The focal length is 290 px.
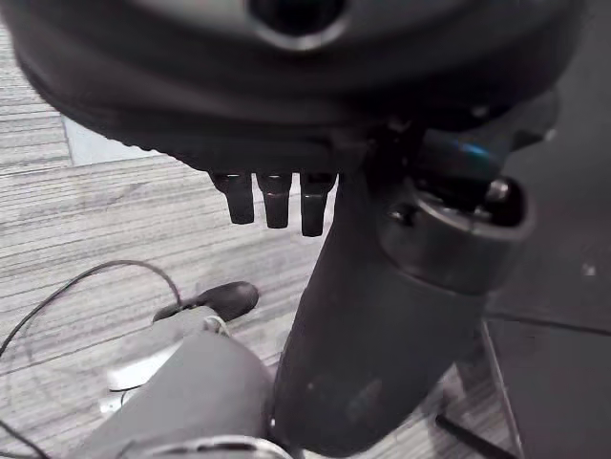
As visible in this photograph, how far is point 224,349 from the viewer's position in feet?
0.71

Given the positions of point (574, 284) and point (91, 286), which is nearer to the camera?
point (574, 284)

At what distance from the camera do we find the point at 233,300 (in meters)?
0.58

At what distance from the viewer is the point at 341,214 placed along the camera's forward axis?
8.2cm

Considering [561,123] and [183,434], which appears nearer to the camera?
[183,434]

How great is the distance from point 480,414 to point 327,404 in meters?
1.02

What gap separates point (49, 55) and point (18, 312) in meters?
0.66

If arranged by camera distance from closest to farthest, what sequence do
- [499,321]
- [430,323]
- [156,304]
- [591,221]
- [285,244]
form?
[430,323]
[591,221]
[499,321]
[156,304]
[285,244]

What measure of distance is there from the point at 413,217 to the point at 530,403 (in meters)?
0.59

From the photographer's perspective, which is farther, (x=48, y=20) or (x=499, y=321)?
(x=499, y=321)

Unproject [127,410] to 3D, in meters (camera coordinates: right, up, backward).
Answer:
(-0.098, -0.094, -0.158)

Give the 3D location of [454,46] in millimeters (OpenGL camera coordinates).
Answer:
(21, 28, -41)

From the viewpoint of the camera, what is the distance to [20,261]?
500mm

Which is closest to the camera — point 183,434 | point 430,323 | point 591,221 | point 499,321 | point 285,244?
point 430,323

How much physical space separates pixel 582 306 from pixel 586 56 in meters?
0.29

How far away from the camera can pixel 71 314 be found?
521mm

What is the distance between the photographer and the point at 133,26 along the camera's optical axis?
4.0 cm

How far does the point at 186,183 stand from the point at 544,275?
0.64 m

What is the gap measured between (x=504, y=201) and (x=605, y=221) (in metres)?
0.39

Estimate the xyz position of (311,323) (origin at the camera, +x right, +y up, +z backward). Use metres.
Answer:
(0.002, -0.025, -0.087)

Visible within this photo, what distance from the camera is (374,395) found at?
92mm

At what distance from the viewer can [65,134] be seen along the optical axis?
1.765 feet

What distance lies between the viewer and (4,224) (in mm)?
496
